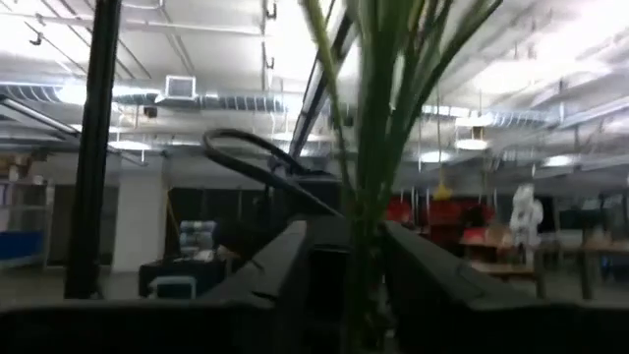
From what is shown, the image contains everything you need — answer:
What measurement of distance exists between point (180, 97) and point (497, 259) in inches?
159.00

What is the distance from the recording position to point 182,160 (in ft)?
15.565

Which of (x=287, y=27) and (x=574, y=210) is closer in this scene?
(x=287, y=27)

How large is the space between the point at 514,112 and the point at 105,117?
4666 millimetres

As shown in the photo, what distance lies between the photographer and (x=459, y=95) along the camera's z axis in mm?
3999

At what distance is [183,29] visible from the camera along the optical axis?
3.054 m

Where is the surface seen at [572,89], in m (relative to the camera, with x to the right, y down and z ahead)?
(3.083, -1.063, 3.764)

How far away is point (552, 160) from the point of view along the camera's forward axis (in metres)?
4.894

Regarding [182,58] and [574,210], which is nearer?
[182,58]

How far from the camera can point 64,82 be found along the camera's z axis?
346.4 cm

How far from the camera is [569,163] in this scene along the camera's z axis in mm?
4853

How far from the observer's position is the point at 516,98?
159.51 inches

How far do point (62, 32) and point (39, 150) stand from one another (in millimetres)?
1969

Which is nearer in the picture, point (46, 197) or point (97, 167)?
point (97, 167)

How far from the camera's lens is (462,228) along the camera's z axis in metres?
4.302

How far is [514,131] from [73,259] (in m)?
5.117

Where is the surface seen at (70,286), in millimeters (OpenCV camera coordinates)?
(-437, 192, 557)

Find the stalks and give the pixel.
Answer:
(366,147)
